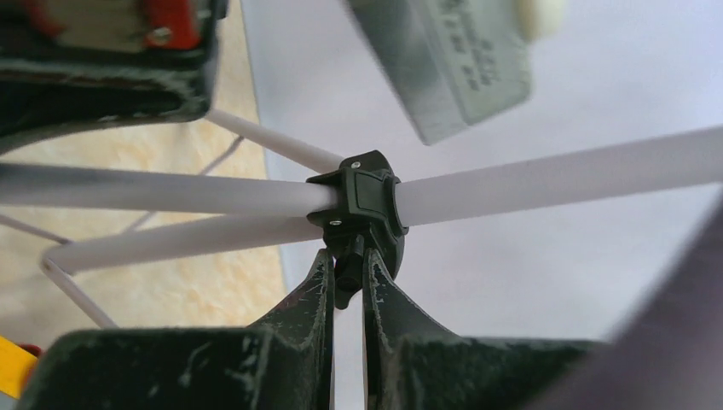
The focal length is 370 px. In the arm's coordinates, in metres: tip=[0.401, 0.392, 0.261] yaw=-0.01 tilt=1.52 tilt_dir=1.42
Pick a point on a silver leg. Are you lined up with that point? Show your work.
Silver leg: pixel (666, 162)
Going straight down, the gripper lands at: (351, 258)
Gap right in the image ≈ -0.005 m (as if seen from straight overhead; perspective puts the point's pixel right of the landing spot)
Gap up in the image ≈ 0.015 m
Image right, in the arm's axes = (cos(yaw), sin(yaw)) = (cos(-0.01), sin(-0.01)) = (1.000, -0.010)
Image up, in the arm's axes = (-sin(yaw), cos(yaw)) = (0.010, 1.000)
Move = gap right × image right + gap up × image up = -0.005 × (1.000, -0.010) + 0.015 × (0.010, 1.000) = (-0.005, 0.015) m
Goal = tip + move = (0.401, 0.392) + (-0.005, 0.015) = (0.396, 0.407) m
Length of the move = √((-0.005)² + 0.015²) = 0.016 m
Lined up (within 0.02 m)? 0.016 < 0.02, so yes
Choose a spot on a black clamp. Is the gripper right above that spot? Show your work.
Black clamp: pixel (362, 226)
Going straight down, the gripper lands at: (351, 258)
Gap right in the image ≈ -0.014 m (as if seen from straight overhead; perspective puts the point's pixel right of the landing spot)
Gap up in the image ≈ 0.005 m
Image right, in the arm's axes = (cos(yaw), sin(yaw)) = (cos(-0.01), sin(-0.01)) = (1.000, -0.010)
Image up, in the arm's axes = (-sin(yaw), cos(yaw)) = (0.010, 1.000)
Move = gap right × image right + gap up × image up = -0.014 × (1.000, -0.010) + 0.005 × (0.010, 1.000) = (-0.014, 0.005) m
Goal = tip + move = (0.401, 0.392) + (-0.014, 0.005) = (0.387, 0.397) m
Length of the move = √((-0.014)² + 0.005²) = 0.015 m
Lined up (within 0.02 m)? 0.015 < 0.02, so yes
